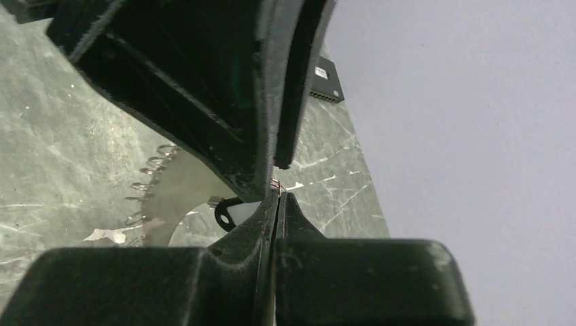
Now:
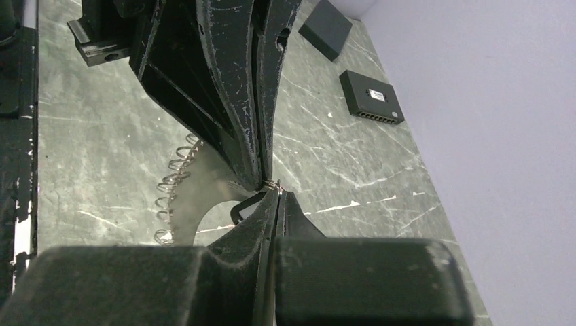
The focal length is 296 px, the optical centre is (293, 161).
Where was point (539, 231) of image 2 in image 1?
[451, 206]
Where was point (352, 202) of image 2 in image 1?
[296, 184]
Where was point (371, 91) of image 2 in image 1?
[315, 68]
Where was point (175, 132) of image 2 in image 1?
[97, 105]
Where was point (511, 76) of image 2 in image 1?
[442, 66]
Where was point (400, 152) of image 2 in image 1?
[339, 131]
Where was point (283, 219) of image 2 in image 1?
on the gripper
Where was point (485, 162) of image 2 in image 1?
[413, 145]
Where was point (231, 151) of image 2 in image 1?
moved
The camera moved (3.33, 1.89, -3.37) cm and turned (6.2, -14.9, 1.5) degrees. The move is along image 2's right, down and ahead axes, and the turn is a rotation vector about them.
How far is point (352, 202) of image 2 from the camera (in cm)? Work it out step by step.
In image 1: (296, 184)
Lens distortion: small
Without the rotation = (296, 184) rotated by (-6.2, 14.9, -1.5) degrees = (377, 217)
Shift in x = 377 - 352 = 25 px
Pixels from centre = 377 - 293 = 84 px
Depth = (focal length * move right - pixels from centre * move ahead) / shift = (296 * 3.33 - 84 * (-3.37)) / 25 = (985.68 - (-283.08)) / 25 = 1268.76 / 25 = 50.8 cm
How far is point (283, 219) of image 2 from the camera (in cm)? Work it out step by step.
In image 1: it moves with the camera, so can't triangulate
Depth ≈ 10.3 cm
